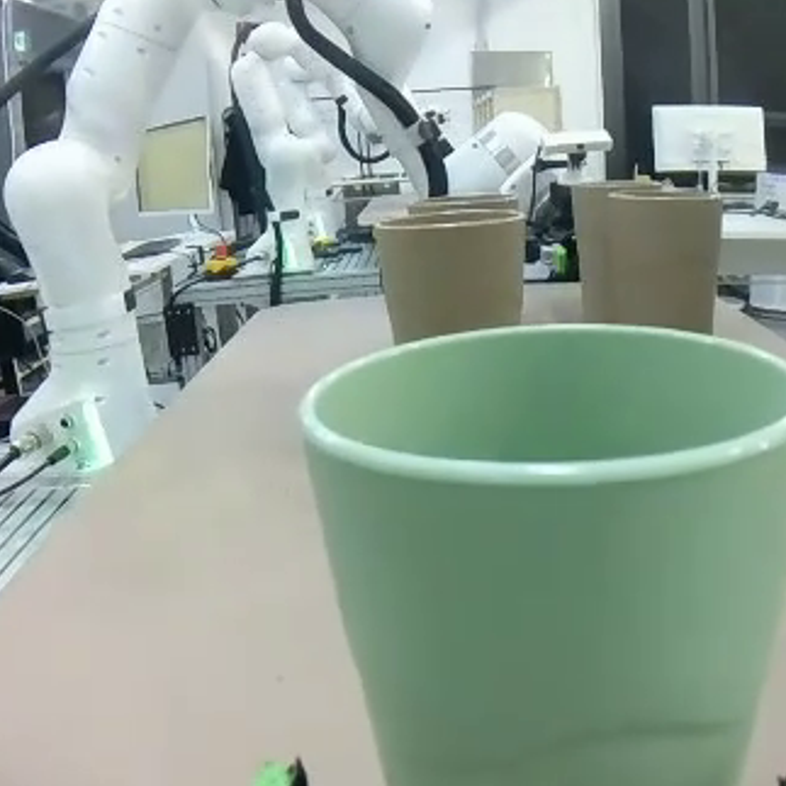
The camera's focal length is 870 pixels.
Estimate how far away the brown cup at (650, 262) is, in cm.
65.0
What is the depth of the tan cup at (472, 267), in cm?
48.8
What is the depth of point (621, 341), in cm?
18.5
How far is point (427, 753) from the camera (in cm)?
14.5
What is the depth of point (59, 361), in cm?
95.8
